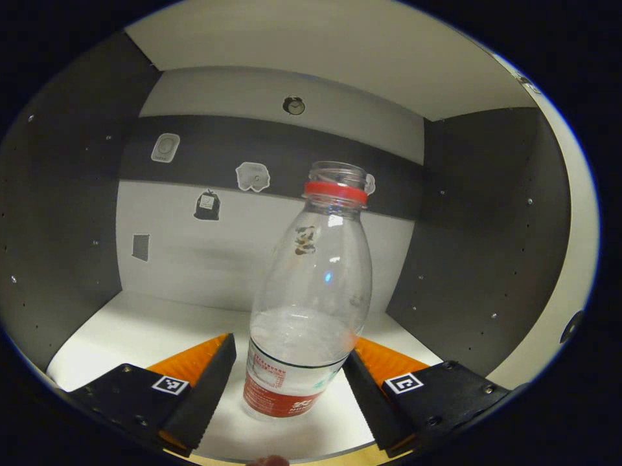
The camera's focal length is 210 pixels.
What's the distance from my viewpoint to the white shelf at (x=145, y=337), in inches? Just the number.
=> 7.5
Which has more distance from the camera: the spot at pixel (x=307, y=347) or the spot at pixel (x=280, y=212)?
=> spot at pixel (x=280, y=212)
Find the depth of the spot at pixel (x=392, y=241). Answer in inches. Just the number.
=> 15.1
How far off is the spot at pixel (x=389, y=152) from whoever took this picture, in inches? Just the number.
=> 13.1
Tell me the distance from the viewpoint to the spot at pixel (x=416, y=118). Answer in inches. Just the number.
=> 12.2
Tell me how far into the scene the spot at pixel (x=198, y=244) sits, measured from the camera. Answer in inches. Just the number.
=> 11.9
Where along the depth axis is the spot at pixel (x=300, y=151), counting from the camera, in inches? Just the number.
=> 11.5
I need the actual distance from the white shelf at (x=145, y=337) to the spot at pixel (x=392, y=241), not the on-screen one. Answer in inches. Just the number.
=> 18.4
